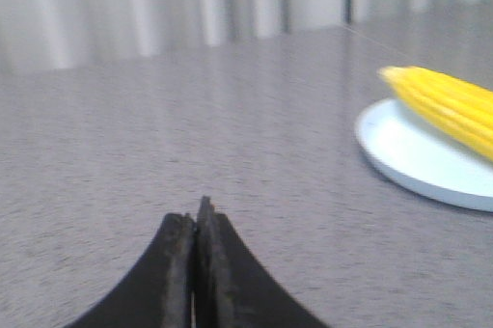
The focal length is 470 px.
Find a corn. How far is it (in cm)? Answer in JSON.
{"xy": [461, 108], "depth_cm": 40.1}
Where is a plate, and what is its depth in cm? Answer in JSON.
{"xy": [412, 151], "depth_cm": 41.8}
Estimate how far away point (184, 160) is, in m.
0.45
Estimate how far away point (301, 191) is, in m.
0.39
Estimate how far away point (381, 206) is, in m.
0.36
